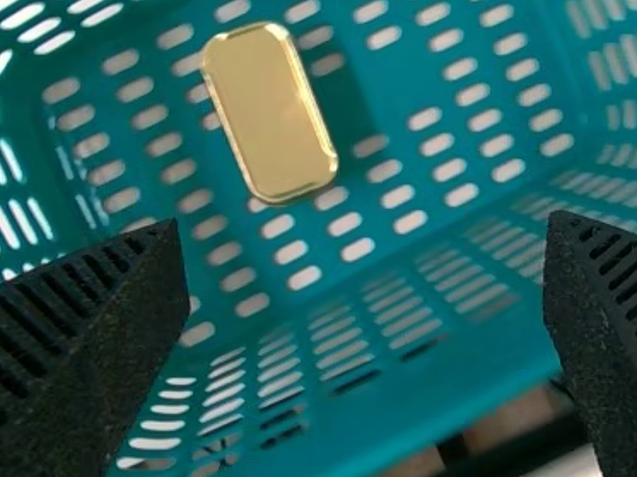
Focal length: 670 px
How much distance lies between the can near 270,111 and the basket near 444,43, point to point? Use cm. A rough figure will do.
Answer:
About 13 centimetres apart.
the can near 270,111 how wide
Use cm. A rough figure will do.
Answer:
5 centimetres, roughly.
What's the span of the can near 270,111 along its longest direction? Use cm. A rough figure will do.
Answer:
It's about 9 centimetres long.
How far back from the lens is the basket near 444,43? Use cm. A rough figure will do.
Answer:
42 centimetres from the camera.
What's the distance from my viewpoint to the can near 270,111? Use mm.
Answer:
Approximately 359 millimetres.
